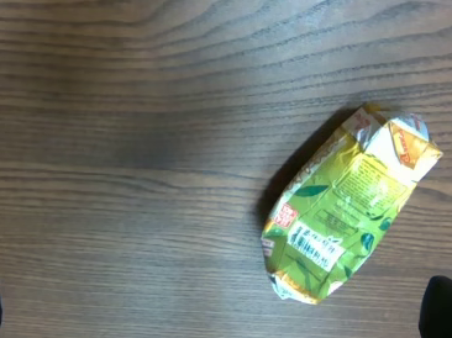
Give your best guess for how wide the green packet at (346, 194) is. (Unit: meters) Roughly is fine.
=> approx. 0.06 m
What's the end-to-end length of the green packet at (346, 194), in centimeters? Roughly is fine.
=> approx. 14 cm
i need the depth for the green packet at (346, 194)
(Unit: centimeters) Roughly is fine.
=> approx. 24 cm
